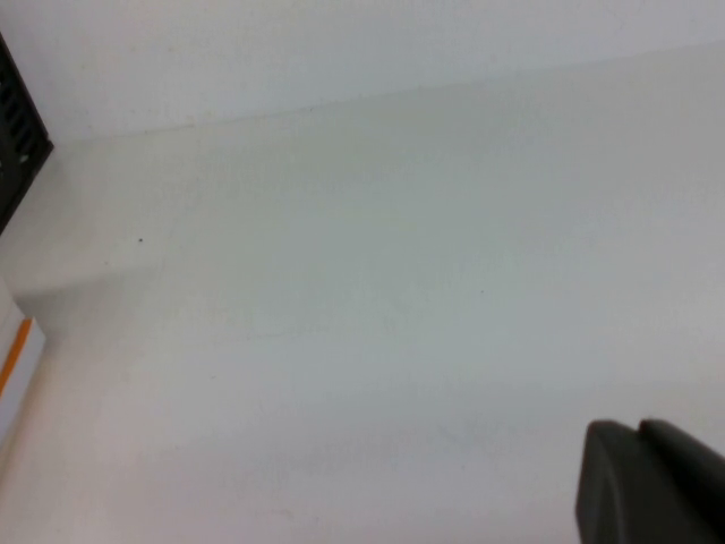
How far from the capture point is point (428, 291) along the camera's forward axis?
388 mm

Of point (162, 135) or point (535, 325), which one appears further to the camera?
point (162, 135)

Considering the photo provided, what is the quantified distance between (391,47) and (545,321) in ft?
1.029

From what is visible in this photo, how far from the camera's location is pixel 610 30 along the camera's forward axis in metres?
0.578

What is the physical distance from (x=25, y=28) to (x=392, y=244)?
1.152 feet

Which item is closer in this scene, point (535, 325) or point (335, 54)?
point (535, 325)

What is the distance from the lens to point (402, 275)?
15.82 inches

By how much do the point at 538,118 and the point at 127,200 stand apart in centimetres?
31.7

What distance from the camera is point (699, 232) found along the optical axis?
39.8 cm

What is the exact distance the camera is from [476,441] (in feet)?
1.000

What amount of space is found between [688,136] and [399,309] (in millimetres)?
256

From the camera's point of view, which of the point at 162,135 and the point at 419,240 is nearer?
the point at 419,240

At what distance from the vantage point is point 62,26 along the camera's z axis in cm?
54.3

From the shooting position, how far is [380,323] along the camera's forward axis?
1.222 ft

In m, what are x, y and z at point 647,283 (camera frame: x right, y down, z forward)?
(0.153, -0.002, 0.370)

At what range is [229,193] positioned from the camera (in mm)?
502

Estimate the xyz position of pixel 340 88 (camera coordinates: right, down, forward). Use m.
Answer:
(-0.017, -0.170, 0.592)
